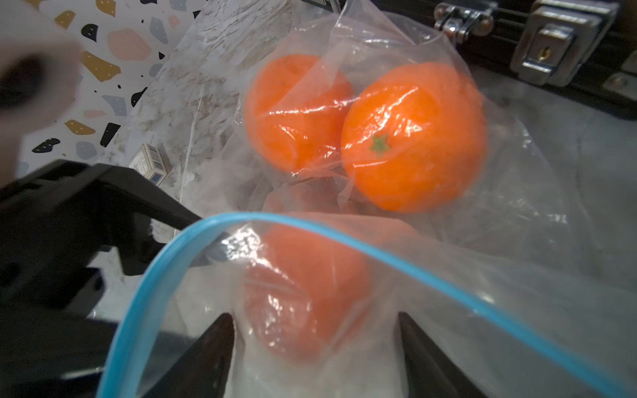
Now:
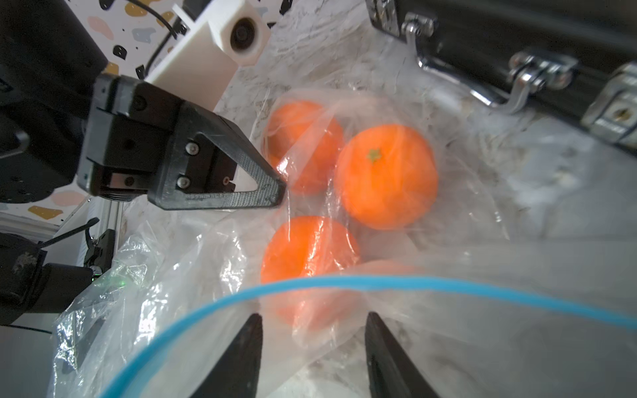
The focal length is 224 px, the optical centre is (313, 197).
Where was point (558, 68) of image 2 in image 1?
[480, 13]
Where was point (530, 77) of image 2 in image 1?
[455, 26]
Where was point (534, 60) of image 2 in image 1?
[457, 8]
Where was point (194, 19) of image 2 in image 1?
moved
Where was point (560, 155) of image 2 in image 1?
[495, 105]
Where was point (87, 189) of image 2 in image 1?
moved
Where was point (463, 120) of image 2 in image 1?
hidden
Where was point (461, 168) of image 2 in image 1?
hidden
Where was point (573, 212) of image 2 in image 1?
[514, 161]
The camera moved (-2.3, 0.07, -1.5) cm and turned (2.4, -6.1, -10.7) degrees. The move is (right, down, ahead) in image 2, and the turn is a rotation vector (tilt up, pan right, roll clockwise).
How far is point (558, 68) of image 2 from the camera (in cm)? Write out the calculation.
In image 1: (480, 13)
Lens distortion: small, but non-square pixels can throw off triangulation
Depth: about 12.6 cm
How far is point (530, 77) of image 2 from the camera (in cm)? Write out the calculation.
In image 1: (455, 26)
Lens distortion: small, but non-square pixels can throw off triangulation
Depth: about 13.5 cm
